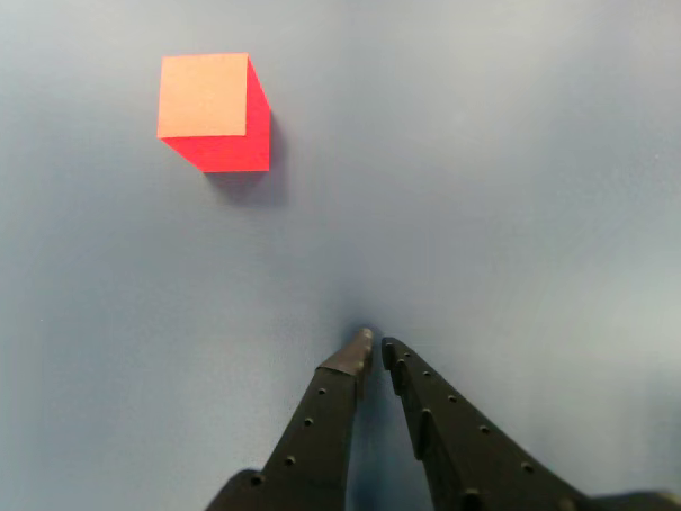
At what distance from the camera does the spot at 481,176 appear? Round it.

14cm

how far is it the spot at 575,257 to the spot at 481,176
Round it.

6cm

Guess how far the spot at 335,339 is from the lens. Round it.

13cm

i need the depth for the spot at 417,10
Round it.

15cm

Distance from the spot at 218,214 to the spot at 107,290? Round it.

7cm

Please report the distance between the lens and the spot at 218,214. Round it.

14cm

From the camera, how far is the spot at 575,257? Round it.

14cm

